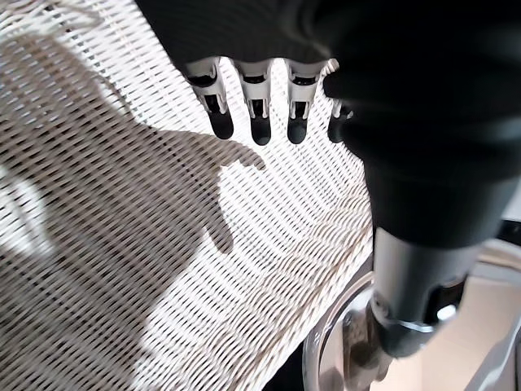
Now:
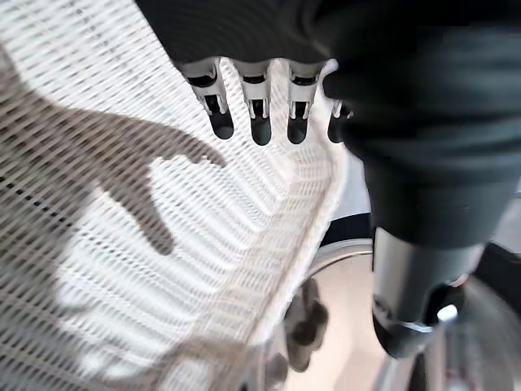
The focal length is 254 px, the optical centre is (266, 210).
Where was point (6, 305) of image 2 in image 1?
[131, 215]
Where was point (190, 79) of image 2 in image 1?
on the gripper
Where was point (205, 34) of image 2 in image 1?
on the gripper
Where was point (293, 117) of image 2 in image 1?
on the gripper
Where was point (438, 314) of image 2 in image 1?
on the gripper
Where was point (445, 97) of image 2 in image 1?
on the gripper
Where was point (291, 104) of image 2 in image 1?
on the gripper
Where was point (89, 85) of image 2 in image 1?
hidden
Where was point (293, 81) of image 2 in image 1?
on the gripper
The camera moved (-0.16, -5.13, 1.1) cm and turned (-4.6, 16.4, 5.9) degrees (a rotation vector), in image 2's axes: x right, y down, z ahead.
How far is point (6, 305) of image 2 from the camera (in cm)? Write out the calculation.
Match in image 1: (131, 215)
Lens distortion: small
With the camera's turn undone = (131, 215) rotated by (4.6, -16.4, -5.9) degrees = (18, 215)
Parallax in y = 215 - 305 = -90 px
Pixels from centre = 215 - 210 = 5 px
Depth = (focal length * move down - pixels from centre * move ahead) / parallax = (254 * (-5.13) - 5 * 1.1) / (-90) = (-1303.02 - 5.5) / (-90) = -1308.52 / (-90) = 14.5 cm
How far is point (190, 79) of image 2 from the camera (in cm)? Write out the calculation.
Match in image 1: it moves with the camera, so can't triangulate
Depth: about 11.0 cm
